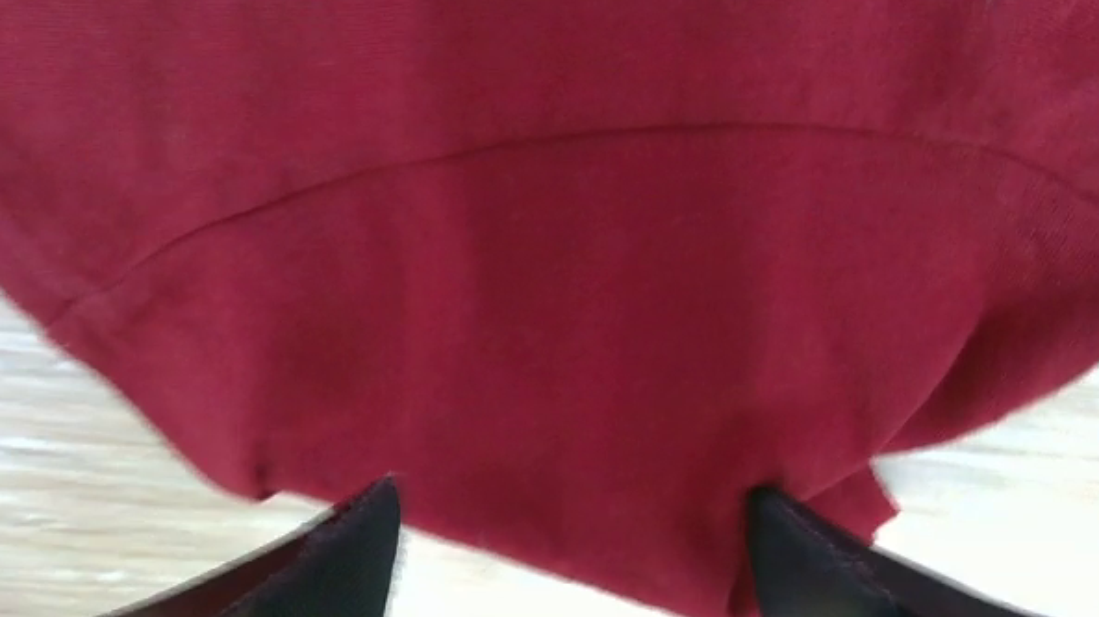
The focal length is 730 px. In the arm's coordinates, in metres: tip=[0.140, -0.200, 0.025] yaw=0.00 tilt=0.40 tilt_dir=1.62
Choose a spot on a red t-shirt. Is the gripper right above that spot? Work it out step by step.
Red t-shirt: at (586, 251)
Going straight down, the gripper lands at: (579, 479)
Error right in the image ~ 0.002 m
Error up in the image ~ 0.050 m
Image right, in the arm's axes = (cos(yaw), sin(yaw)) = (cos(0.00), sin(0.00)) = (1.000, 0.000)
Image up, in the arm's axes = (-sin(yaw), cos(yaw)) = (0.000, 1.000)
Move = error right * image right + error up * image up = 0.002 * (1.000, 0.000) + 0.050 * (0.000, 1.000) = (0.002, 0.050) m
Goal = tip + move = (0.140, -0.200) + (0.002, 0.050) = (0.142, -0.150) m
Length of the move = sqrt(0.002**2 + 0.050**2) = 0.050 m
Lined up (within 0.02 m)? 0.050 >= 0.02, so no
